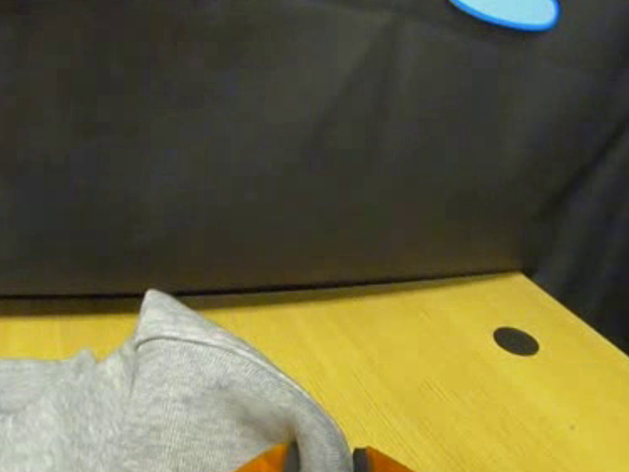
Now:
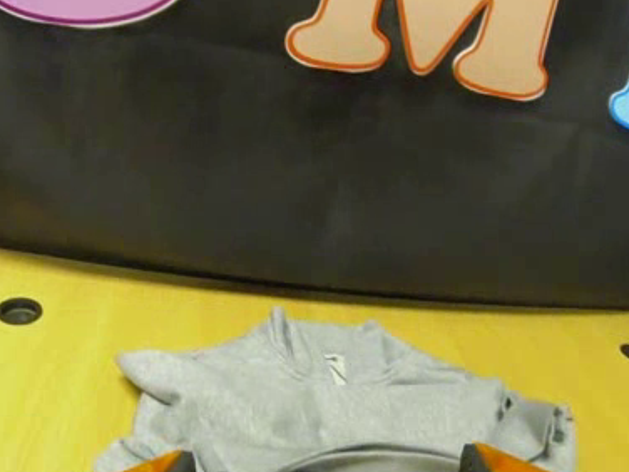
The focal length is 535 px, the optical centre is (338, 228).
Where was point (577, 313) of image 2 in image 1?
[423, 289]
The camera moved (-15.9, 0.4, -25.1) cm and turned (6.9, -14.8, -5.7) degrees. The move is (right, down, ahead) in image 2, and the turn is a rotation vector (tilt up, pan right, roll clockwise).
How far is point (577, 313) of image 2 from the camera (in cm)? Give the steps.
Match in image 1: (423, 289)
Lens distortion: too large to triangulate
Estimated depth ≈ 76.7 cm
